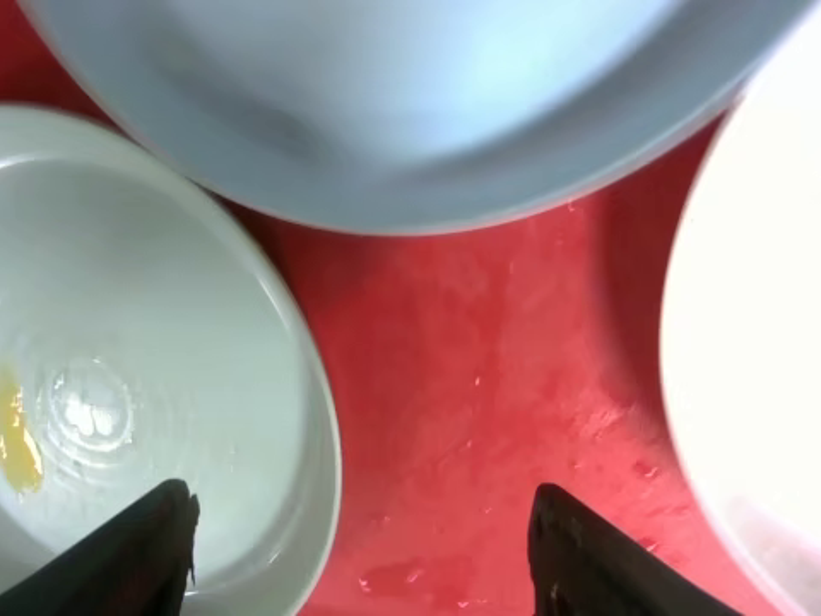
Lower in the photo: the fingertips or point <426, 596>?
point <426, 596>

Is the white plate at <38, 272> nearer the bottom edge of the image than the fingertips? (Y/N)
N

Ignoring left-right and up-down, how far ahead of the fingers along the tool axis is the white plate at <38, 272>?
9.5 centimetres

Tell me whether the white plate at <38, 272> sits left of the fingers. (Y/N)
Y

